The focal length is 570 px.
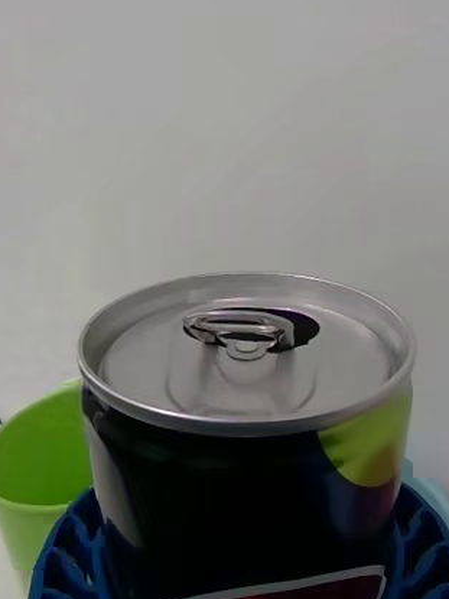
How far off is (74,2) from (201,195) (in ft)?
0.57

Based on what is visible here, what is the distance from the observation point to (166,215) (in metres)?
0.42

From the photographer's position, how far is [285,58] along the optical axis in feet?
0.99

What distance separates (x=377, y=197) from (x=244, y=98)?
0.10 m

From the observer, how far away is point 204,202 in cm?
38.6

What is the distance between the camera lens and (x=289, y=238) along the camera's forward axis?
1.122 ft

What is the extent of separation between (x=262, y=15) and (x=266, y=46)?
16mm

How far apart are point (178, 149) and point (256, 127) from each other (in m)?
0.07

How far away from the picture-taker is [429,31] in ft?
0.80

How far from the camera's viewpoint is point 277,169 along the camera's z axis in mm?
331

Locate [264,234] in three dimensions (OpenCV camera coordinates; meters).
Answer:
(0.025, -0.041, 0.355)

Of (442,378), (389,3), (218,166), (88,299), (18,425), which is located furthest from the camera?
(88,299)

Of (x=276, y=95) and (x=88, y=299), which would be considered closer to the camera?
(x=276, y=95)

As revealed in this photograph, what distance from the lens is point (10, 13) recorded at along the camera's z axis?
473mm

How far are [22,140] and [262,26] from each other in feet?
1.00

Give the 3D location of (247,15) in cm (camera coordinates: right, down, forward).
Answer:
(1.3, -15.7, 31.0)

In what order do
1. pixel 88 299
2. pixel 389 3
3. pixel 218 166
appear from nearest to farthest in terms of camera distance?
1. pixel 389 3
2. pixel 218 166
3. pixel 88 299

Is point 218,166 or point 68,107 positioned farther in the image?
point 68,107

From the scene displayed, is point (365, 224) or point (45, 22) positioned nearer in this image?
point (365, 224)

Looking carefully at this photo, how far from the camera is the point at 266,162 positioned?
33.6 centimetres

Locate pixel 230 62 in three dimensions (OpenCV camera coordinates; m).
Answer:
(0.003, -0.138, 0.330)

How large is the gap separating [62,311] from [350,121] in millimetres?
397

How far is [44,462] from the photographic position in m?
0.46
